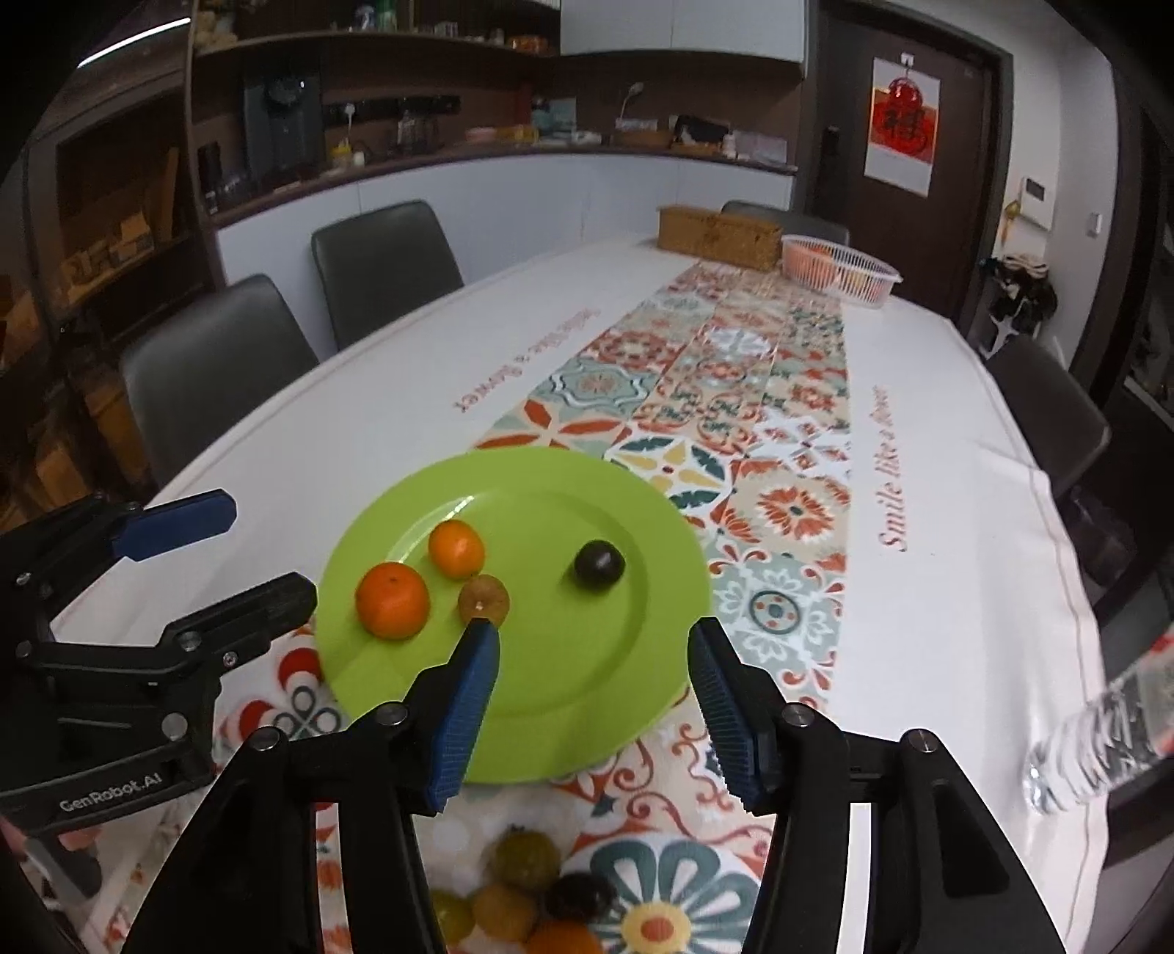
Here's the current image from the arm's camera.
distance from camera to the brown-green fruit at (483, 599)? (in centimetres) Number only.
21.2
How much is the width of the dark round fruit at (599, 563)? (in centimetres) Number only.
2.8
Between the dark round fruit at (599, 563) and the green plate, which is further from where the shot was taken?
dark round fruit
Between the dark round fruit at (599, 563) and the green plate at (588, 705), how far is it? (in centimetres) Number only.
7.4
